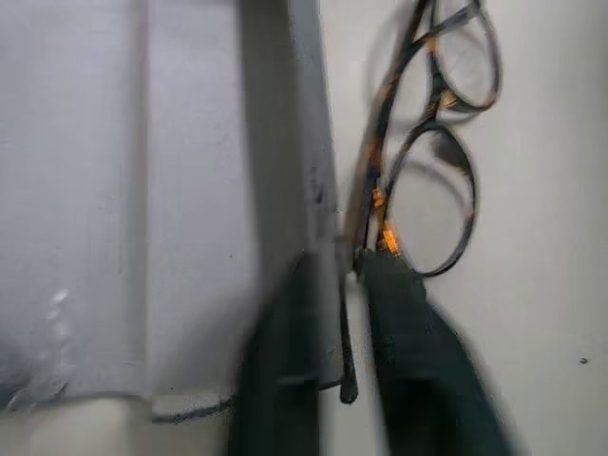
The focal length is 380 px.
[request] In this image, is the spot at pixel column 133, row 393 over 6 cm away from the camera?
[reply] Yes.
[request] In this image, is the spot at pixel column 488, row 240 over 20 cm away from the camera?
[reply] No.
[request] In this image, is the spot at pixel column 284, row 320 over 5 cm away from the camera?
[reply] Yes.
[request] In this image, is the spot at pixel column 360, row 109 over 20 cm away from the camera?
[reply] No.
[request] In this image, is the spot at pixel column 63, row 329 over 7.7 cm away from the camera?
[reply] Yes.
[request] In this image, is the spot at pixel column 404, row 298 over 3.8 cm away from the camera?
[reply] Yes.
